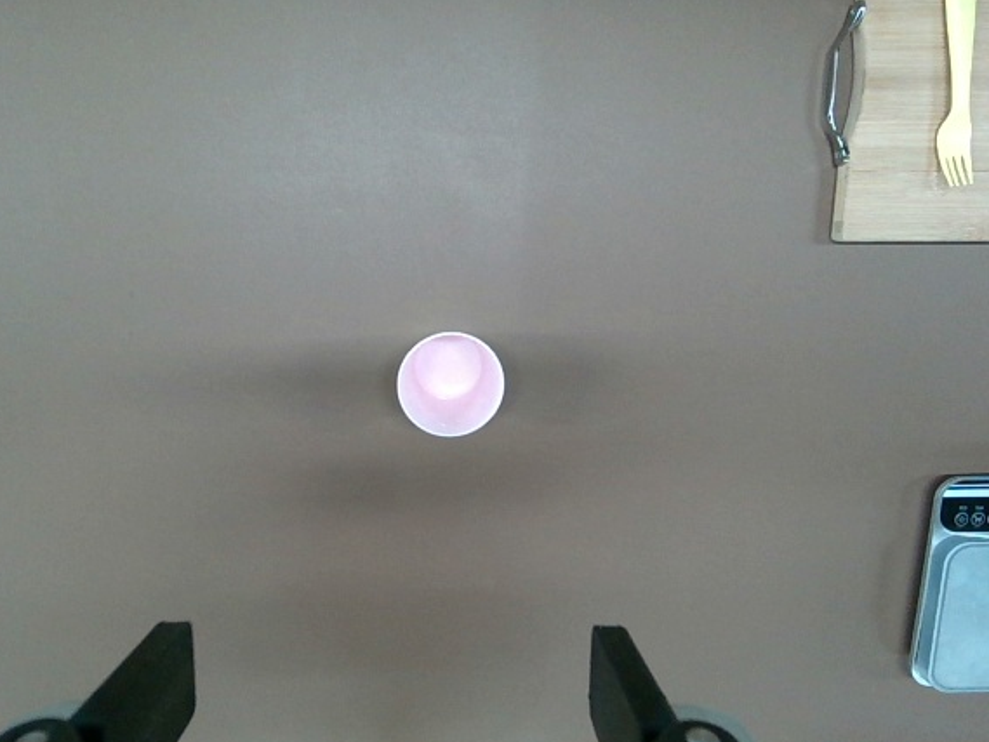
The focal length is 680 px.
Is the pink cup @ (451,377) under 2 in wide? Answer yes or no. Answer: no
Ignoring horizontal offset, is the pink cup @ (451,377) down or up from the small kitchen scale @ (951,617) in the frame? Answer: up
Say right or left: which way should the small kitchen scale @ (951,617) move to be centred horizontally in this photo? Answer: left
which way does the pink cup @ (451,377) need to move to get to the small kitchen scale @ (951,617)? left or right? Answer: right
